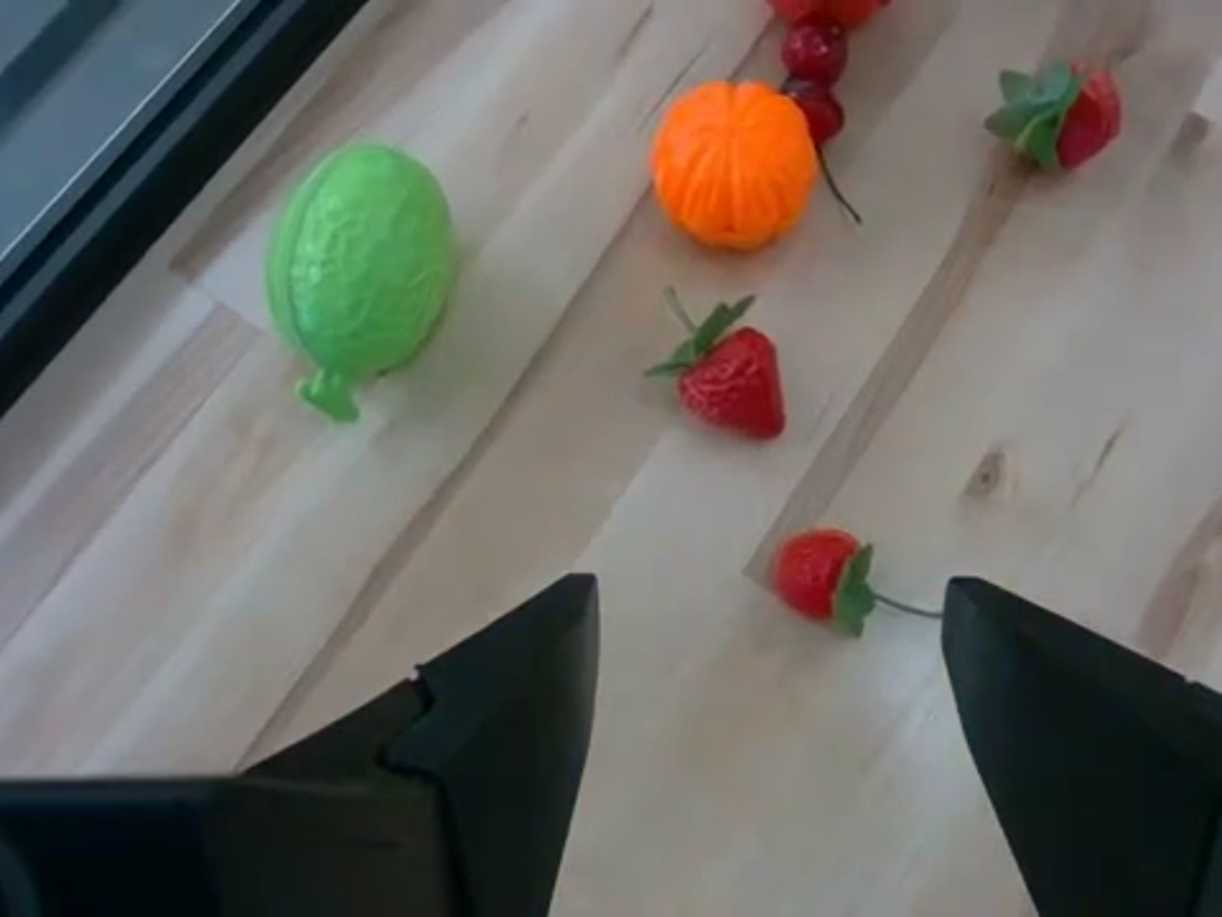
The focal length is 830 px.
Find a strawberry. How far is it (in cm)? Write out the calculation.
Position in the image: (724, 365)
Opposite edges: (716, 423), (723, 304)
Size in pixels = √((723 − 716)² + (423 − 304)²) = 119 px
Real size ≈ 3.6 cm
Distance from the camera = focal length × real size / size in pixels = 830 × 3.6 / 119 = 25.1 cm
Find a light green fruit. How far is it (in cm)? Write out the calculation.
Position in the image: (362, 245)
Opposite edges: (302, 352), (425, 168)
Size in pixels = √((425 − 302)² + (352 − 168)²) = 221 px
Real size ≈ 6.6 cm
Distance from the camera = focal length × real size / size in pixels = 830 × 6.6 / 221 = 24.8 cm
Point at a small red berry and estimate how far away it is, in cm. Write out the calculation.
Position in the image: (813, 42)
Opposite edges: (782, 50), (846, 50)
Size in pixels = 846 − 782 = 64 px
Real size ≈ 2.2 cm
Distance from the camera = focal length × real size / size in pixels = 830 × 2.2 / 64 = 28.5 cm
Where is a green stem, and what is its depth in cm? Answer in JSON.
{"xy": [899, 607], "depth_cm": 24.9}
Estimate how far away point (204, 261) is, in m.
0.28
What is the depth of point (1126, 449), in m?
0.26
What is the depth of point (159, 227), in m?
0.28
